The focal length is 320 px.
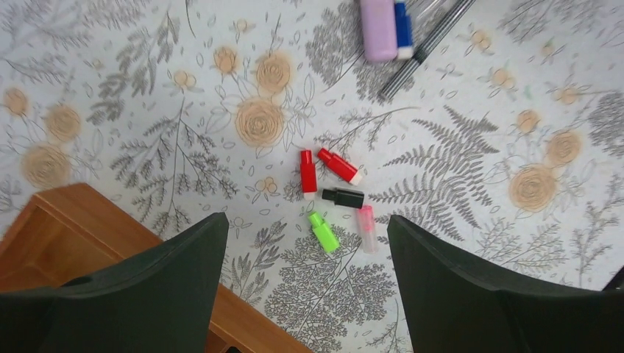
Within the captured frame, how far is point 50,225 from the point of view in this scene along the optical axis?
0.255m

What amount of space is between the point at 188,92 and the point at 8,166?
16.5cm

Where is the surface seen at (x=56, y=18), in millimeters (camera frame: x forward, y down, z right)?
(244, -126, -200)

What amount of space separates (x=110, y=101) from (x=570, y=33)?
1.224 ft

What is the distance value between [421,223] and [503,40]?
16.1 centimetres

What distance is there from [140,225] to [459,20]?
0.310 m

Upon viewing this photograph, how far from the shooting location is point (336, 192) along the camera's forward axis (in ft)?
0.833

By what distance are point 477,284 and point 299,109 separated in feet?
0.681

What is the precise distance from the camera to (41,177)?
0.860 ft

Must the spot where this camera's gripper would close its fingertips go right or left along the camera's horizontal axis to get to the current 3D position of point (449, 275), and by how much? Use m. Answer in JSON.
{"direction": "right", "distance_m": 0.039}

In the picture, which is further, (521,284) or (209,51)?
(209,51)

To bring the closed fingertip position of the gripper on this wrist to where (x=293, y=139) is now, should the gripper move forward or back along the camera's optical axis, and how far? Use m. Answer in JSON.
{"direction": "forward", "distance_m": 0.111}

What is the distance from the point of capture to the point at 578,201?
0.270 meters

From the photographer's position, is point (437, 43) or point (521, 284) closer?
point (521, 284)

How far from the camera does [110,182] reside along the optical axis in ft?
0.864

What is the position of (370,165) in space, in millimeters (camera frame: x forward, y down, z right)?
(264, -12, 47)

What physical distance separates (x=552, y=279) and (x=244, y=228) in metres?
0.278

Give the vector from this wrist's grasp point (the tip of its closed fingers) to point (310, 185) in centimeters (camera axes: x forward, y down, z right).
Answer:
(10.3, -1.4, 0.0)

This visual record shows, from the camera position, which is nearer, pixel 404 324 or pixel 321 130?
pixel 321 130

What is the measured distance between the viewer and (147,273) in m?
0.080

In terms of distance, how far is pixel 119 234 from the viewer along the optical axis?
0.239m

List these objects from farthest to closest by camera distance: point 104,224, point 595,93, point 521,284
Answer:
point 595,93 → point 104,224 → point 521,284

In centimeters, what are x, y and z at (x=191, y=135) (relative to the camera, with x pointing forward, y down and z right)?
(25.8, -3.6, -10.0)

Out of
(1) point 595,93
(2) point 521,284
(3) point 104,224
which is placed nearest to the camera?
(2) point 521,284

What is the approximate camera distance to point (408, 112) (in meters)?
0.258

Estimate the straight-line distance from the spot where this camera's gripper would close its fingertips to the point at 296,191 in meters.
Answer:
0.118

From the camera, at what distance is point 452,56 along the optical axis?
25.1 cm
